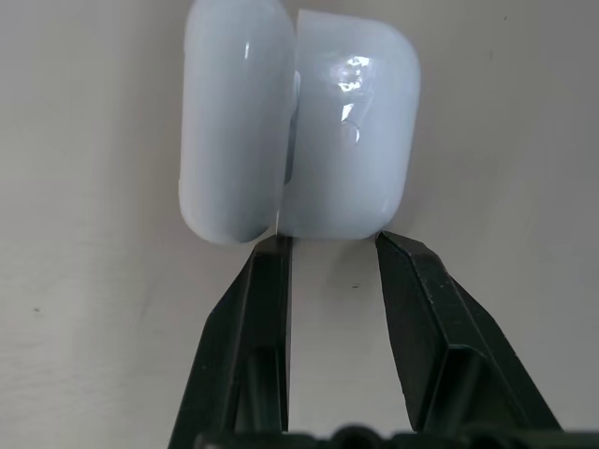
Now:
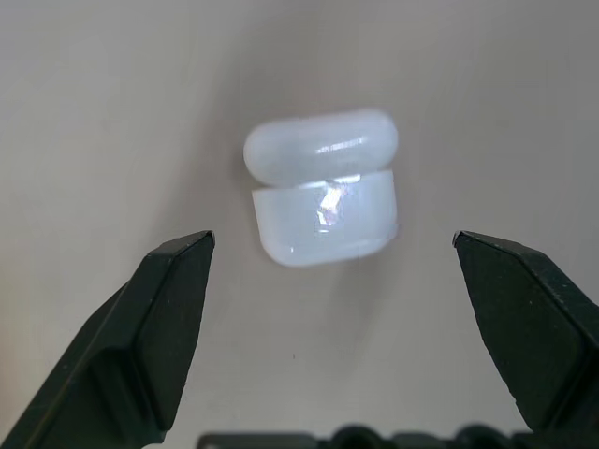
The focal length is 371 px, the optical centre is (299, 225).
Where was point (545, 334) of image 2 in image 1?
on the gripper
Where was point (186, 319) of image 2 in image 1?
on the gripper
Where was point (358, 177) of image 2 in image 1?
moved
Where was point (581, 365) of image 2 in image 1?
on the gripper
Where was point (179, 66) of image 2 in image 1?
out of view
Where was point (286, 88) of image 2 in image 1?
out of view
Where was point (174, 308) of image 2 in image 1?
on the gripper
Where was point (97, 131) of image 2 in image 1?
out of view
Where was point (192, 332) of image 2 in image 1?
on the gripper
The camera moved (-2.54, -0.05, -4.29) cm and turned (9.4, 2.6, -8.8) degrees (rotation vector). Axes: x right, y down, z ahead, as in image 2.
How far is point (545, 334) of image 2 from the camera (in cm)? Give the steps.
Match in image 1: it moves with the camera, so can't triangulate
Estimated depth ≈ 6.7 cm
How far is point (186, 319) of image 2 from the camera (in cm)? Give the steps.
Match in image 1: it moves with the camera, so can't triangulate
Estimated depth ≈ 7.9 cm
